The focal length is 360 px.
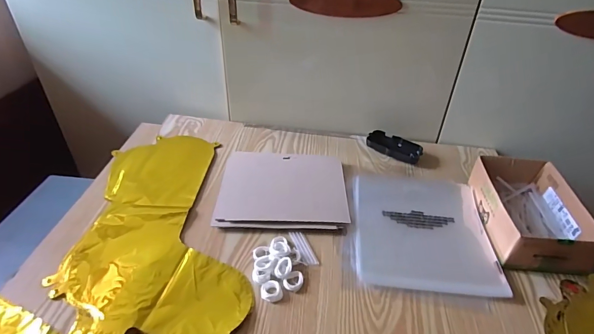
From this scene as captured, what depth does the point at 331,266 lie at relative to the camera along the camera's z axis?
519 millimetres

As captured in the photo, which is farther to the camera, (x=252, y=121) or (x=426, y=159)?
(x=252, y=121)

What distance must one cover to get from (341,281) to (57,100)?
84.4 centimetres

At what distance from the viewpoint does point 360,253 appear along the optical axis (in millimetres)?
534

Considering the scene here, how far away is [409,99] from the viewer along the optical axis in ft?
2.411

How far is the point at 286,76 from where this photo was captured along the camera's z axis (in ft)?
2.386

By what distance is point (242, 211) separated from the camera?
581mm

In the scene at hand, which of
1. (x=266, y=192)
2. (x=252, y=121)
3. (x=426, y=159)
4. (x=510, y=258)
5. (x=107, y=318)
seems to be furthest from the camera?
(x=252, y=121)

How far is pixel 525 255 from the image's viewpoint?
498 mm

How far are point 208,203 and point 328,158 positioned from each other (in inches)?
9.41

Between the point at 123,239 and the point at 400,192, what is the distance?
44.5cm

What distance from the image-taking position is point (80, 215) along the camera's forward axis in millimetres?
581

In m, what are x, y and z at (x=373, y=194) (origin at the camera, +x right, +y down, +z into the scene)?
(0.134, 0.047, 0.613)

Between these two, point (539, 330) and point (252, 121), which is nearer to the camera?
point (539, 330)

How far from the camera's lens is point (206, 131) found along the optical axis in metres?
0.766

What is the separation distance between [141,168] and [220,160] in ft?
0.461

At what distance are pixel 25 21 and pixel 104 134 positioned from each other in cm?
31.1

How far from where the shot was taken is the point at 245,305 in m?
0.470

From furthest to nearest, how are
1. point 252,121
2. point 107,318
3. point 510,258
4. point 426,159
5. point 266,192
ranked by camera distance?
1. point 252,121
2. point 426,159
3. point 266,192
4. point 510,258
5. point 107,318

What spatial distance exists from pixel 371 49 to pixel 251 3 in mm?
250

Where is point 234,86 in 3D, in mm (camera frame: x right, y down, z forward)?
(-130, -170, 743)

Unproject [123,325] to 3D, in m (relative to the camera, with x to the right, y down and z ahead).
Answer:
(-0.203, 0.185, 0.442)
